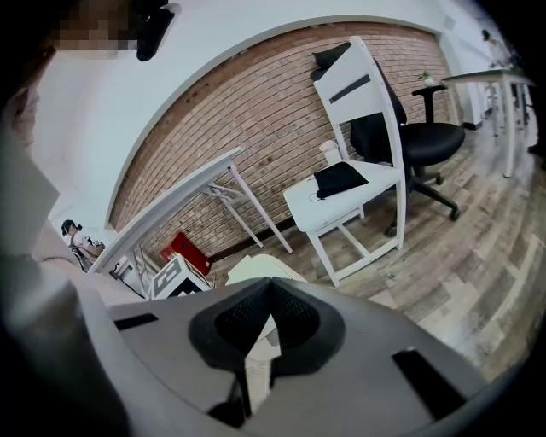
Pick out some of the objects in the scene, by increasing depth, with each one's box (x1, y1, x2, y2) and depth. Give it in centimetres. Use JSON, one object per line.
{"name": "white box", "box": [149, 254, 212, 300], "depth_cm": 12.2}
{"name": "black cloth pouch", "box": [314, 162, 368, 199], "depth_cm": 43.0}
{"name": "red box", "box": [160, 233, 212, 276], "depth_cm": 116.0}

